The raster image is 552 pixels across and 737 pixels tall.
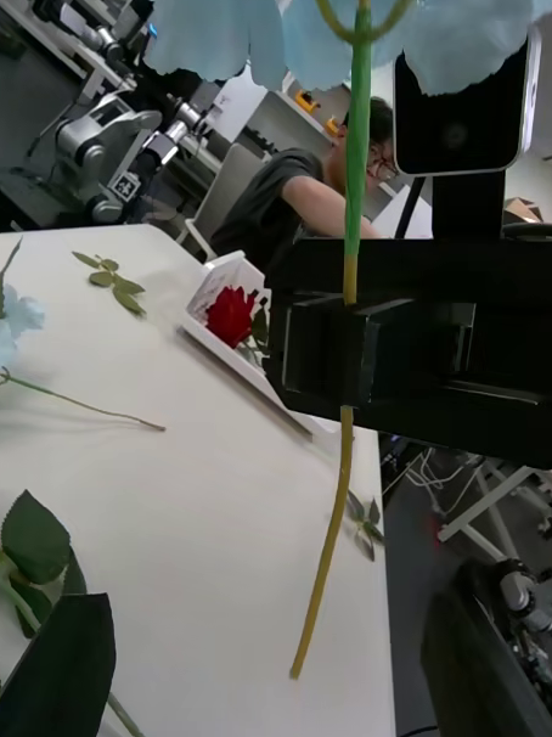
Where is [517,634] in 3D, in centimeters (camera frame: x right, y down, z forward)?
(108.7, 119.9, 212.9)

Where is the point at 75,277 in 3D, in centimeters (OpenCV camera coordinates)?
(-29.9, -13.6, 70.8)

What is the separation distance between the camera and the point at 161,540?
445 mm

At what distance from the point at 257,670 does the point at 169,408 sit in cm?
32.1

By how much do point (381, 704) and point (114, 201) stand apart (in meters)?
2.34

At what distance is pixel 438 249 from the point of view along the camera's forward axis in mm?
147

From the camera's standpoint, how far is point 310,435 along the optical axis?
83.8cm

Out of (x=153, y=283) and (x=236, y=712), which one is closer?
(x=236, y=712)

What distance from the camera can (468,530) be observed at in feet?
9.25

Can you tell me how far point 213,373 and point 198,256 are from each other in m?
0.85

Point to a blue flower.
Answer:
(225,26)

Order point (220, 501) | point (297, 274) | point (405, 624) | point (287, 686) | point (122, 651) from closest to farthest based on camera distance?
point (297, 274) → point (122, 651) → point (287, 686) → point (220, 501) → point (405, 624)

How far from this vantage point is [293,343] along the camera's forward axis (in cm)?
11.0

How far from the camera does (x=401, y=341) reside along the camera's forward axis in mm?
119

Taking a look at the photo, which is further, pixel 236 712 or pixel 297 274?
pixel 236 712

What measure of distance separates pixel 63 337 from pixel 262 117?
534.2cm

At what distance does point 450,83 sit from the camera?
143 mm

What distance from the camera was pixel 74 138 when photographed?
1.90 metres
